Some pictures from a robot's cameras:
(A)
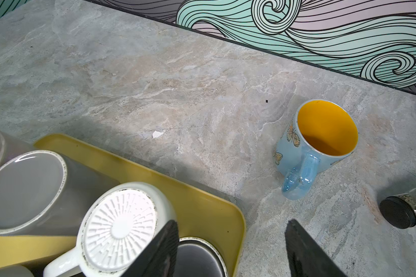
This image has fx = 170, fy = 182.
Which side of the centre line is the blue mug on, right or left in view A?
Right.
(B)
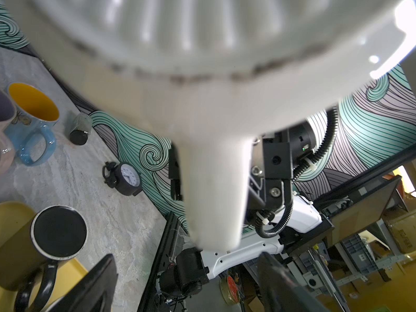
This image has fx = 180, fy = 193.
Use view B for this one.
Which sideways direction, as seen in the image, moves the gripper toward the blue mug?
Left.
